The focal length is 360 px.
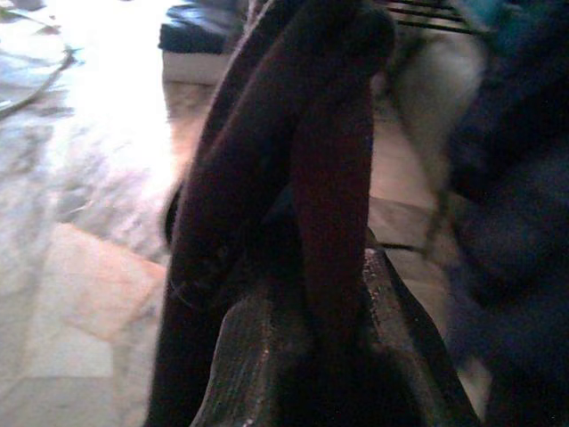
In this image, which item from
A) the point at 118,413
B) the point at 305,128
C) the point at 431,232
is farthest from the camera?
the point at 431,232

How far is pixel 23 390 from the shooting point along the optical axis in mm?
684

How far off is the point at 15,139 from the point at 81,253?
1.725 feet

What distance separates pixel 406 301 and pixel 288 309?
0.80 inches

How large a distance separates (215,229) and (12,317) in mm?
927

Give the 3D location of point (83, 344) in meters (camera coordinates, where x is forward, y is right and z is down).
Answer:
(0.752, -0.420, 0.273)

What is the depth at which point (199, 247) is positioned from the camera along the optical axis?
2.83 inches

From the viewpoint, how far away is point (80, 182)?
1.036m

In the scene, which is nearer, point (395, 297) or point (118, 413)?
point (395, 297)

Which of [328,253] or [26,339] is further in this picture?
[26,339]

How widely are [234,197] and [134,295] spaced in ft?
2.828

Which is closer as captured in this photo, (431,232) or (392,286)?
(392,286)

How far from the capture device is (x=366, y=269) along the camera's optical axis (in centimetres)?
6.4

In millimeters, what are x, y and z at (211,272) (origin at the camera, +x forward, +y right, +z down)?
(75, -15, 12)

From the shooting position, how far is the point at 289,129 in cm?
6.0

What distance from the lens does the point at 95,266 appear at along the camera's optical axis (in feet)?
2.848

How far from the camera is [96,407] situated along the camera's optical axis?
67.8cm

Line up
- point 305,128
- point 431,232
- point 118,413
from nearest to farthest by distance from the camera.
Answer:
point 305,128, point 118,413, point 431,232

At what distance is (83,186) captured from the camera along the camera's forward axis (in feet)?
3.370

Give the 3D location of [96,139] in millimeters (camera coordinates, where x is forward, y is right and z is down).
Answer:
(1171, -613, -241)

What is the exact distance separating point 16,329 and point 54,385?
0.160 m

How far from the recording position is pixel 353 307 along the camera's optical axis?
0.061m

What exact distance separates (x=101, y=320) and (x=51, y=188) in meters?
0.451
